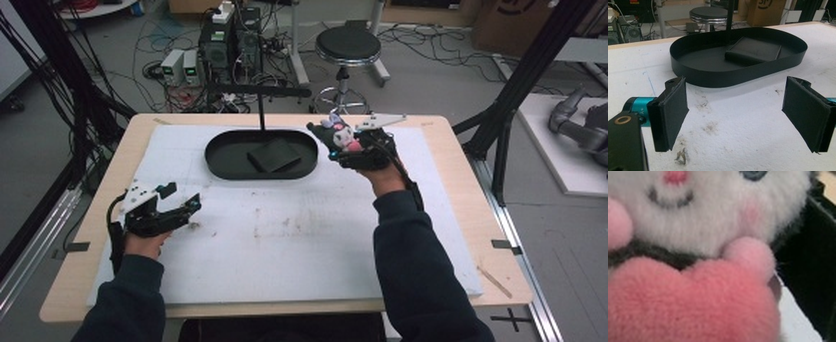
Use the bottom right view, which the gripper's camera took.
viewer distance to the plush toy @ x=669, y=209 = 3.1 inches.
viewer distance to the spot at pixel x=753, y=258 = 3.2 inches.
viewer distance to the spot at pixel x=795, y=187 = 3.5 inches.
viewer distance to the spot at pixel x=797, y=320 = 11.2 inches.
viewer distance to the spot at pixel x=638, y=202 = 3.0 inches.
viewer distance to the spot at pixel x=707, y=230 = 3.2 inches.
